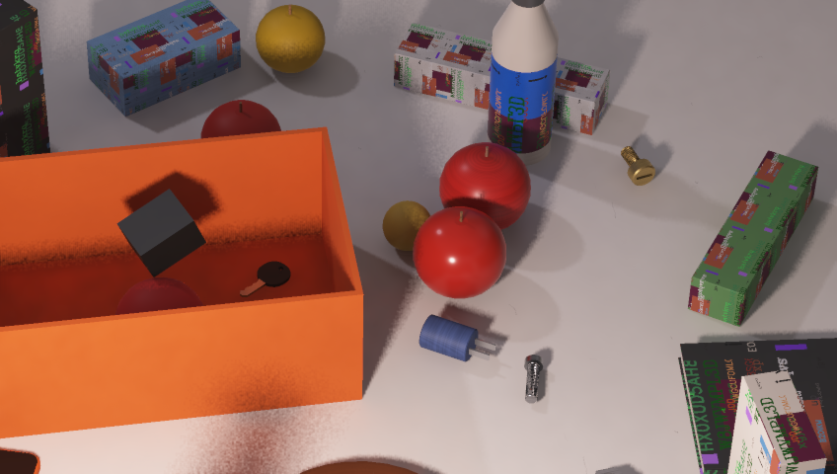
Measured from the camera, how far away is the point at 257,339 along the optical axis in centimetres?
219.2

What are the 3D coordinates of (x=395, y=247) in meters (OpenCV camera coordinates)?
(-0.020, 0.009, 2.375)

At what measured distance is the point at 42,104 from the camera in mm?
2413

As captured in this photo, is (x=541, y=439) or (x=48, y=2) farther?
(x=48, y=2)

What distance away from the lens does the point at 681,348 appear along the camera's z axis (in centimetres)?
228.6

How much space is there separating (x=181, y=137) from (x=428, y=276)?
30.5 cm

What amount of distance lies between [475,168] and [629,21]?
33.2 centimetres

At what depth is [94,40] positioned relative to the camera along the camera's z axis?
2509mm

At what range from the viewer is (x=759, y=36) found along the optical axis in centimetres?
260.8

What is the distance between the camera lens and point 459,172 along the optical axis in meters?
2.365

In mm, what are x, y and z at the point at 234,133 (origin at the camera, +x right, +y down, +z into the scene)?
(-159, -89, 2402)

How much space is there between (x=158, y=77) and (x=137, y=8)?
141 mm

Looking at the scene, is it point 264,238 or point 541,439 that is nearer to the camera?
point 541,439

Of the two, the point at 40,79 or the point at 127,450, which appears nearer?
the point at 127,450

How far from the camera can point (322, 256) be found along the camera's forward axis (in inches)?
93.54

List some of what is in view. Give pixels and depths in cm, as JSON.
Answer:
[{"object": "box", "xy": [163, 54], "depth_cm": 249.7}]

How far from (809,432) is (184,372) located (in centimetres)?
51.1

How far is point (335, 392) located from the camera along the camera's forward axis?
2.249 m
